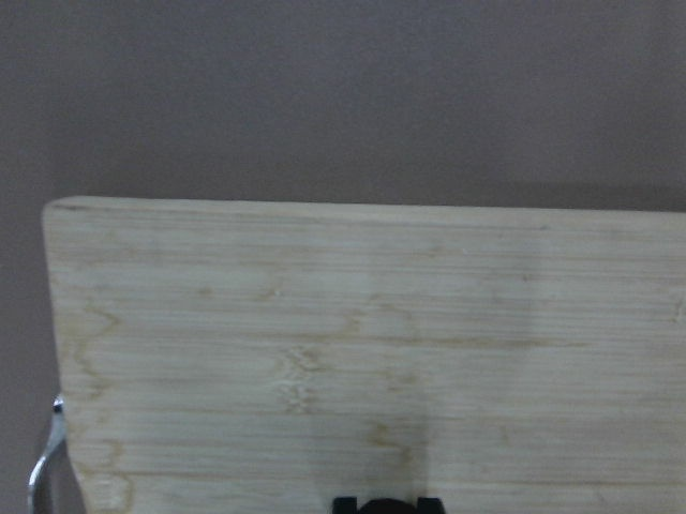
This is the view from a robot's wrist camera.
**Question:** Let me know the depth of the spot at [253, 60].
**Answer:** Roughly 14.9 centimetres from the viewpoint.

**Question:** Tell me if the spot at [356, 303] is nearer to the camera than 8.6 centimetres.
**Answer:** No.

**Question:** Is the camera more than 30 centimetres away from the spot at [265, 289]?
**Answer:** No.

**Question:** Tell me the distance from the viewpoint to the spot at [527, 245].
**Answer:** It's about 14.5 centimetres away.

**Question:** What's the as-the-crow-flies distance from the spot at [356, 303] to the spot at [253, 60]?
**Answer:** approx 7.9 centimetres

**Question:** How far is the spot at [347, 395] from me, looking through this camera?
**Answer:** 15.3 centimetres.

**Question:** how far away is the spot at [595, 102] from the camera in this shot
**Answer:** It's about 15.2 centimetres away.

